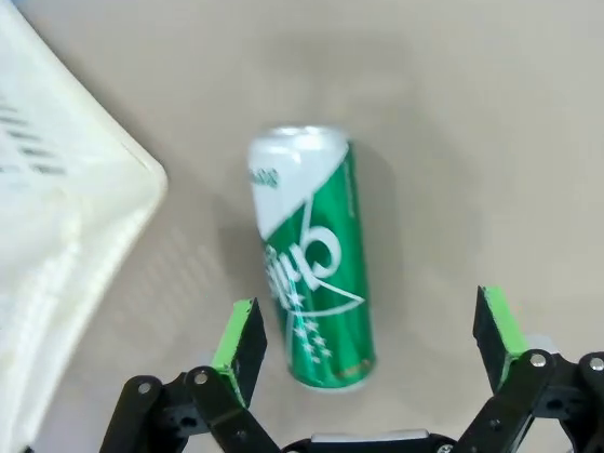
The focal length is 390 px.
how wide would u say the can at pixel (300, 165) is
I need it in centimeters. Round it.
about 5 centimeters
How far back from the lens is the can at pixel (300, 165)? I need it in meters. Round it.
about 0.17 meters
